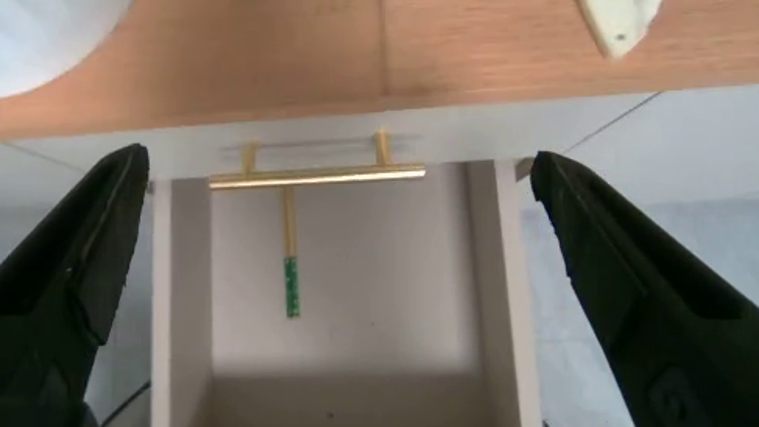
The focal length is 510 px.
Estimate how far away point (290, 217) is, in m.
0.61
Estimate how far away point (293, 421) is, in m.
0.58
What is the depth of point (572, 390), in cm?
87.4
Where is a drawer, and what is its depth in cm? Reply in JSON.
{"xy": [399, 365], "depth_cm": 57.7}
